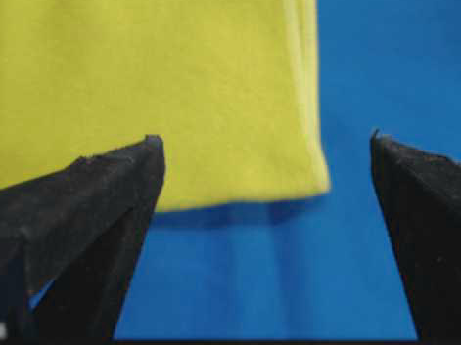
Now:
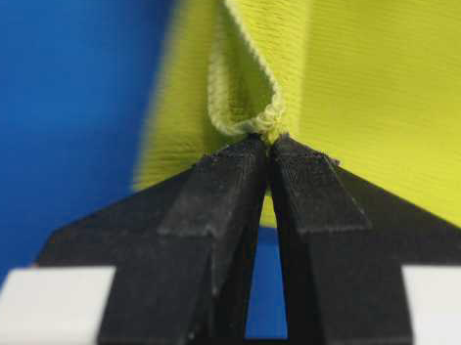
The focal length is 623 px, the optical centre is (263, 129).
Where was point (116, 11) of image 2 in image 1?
out of view
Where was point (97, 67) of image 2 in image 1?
out of view
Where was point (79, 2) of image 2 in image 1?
out of view
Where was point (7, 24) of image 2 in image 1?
out of view
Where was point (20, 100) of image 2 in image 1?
out of view
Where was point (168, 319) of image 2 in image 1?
on the gripper
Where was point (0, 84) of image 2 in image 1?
out of view
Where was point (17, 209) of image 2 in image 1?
out of view
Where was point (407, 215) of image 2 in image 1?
on the gripper
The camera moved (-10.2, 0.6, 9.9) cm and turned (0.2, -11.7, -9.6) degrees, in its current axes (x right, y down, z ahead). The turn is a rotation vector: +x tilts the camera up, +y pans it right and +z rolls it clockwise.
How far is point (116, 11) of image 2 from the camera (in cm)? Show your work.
Same point in image 1: out of view, so can't triangulate
Depth ≈ 19.3 cm
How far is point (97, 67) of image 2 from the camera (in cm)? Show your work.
Same point in image 1: out of view, so can't triangulate
Depth ≈ 18.8 cm
